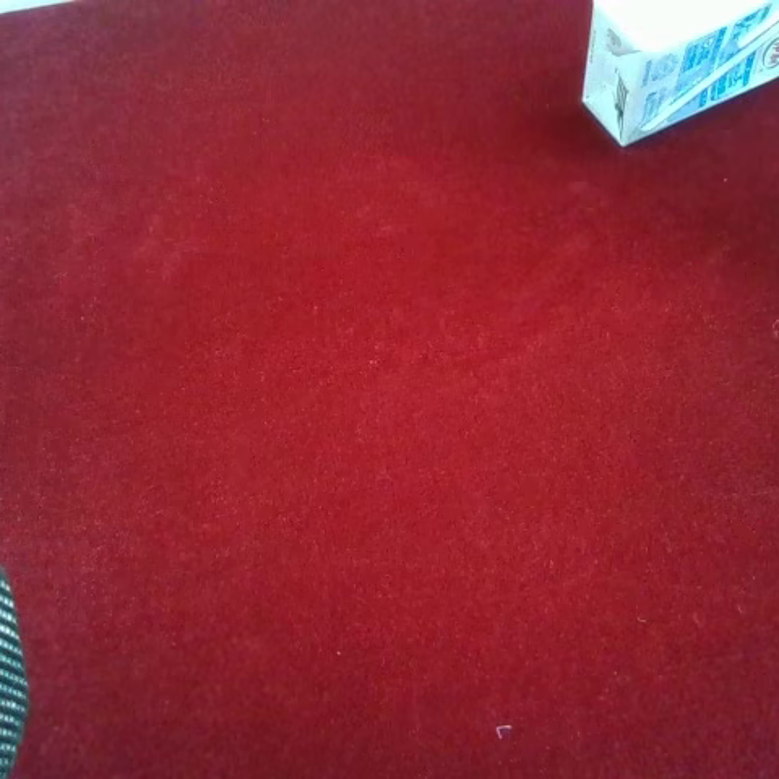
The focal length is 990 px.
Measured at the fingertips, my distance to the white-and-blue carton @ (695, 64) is 17.2 inches.
